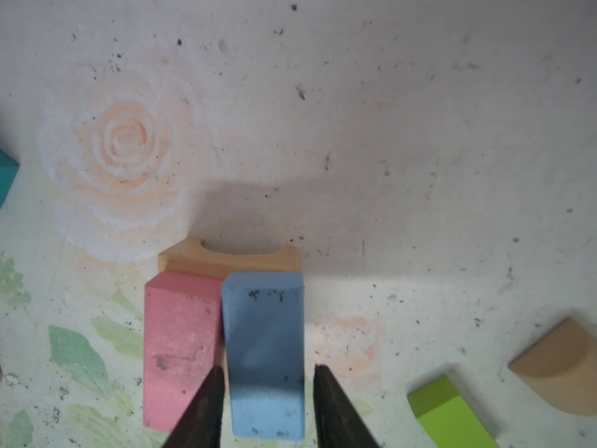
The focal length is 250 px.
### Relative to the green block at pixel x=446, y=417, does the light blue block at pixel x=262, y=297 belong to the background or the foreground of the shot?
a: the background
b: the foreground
b

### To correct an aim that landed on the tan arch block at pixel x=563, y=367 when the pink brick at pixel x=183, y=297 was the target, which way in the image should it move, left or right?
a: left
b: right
a

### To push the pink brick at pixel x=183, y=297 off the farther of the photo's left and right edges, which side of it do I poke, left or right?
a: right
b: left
b

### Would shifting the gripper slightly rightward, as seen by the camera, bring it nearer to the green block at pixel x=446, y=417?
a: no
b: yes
b

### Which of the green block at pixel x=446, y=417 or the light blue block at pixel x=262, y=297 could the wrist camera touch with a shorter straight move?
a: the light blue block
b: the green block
a

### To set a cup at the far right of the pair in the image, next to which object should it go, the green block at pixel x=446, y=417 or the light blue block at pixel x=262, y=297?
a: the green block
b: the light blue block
a

